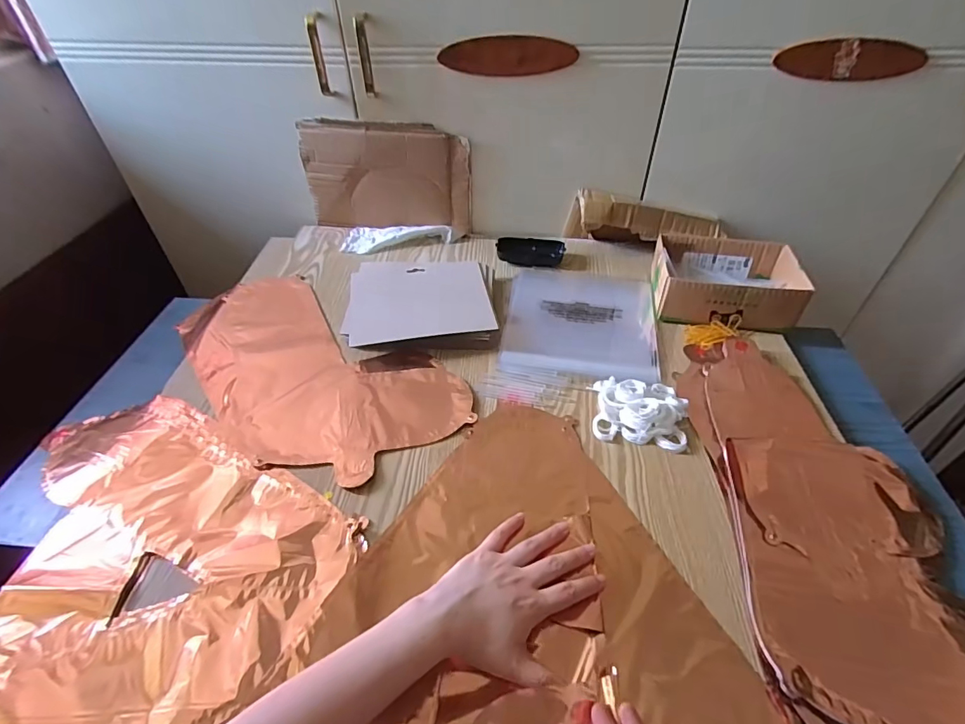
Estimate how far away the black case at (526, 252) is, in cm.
77.5
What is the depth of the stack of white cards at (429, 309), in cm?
65.5
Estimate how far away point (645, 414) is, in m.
0.523
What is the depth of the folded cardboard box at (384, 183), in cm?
79.0
